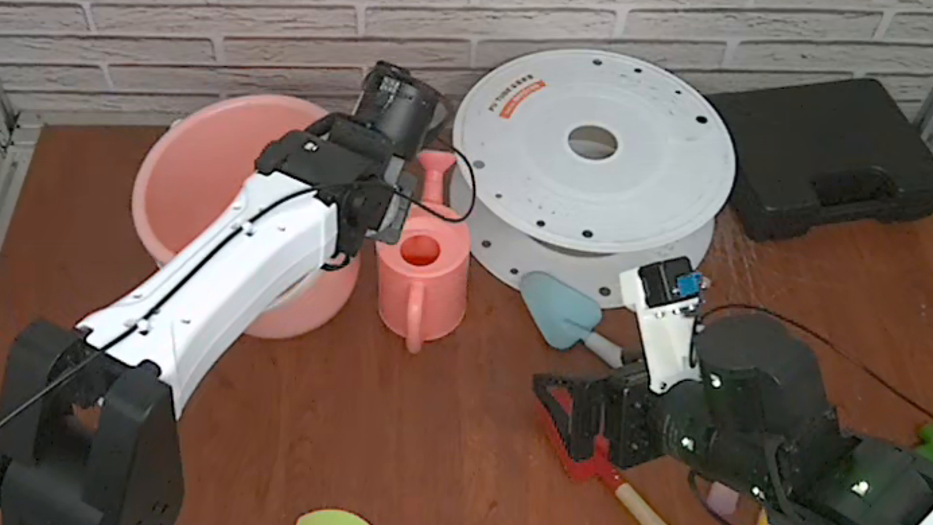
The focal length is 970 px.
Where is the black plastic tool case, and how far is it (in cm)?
(816, 152), 111.0 cm
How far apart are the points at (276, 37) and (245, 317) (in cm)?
65.0
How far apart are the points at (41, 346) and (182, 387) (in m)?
0.076
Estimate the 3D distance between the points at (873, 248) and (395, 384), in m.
0.572
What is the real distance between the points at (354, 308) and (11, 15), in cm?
54.5
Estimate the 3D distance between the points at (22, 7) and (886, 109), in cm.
104.0
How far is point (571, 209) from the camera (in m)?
1.012
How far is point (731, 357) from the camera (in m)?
0.596
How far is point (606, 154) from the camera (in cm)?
106.9
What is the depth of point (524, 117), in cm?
109.8
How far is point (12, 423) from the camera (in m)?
0.519
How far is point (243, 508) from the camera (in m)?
0.918
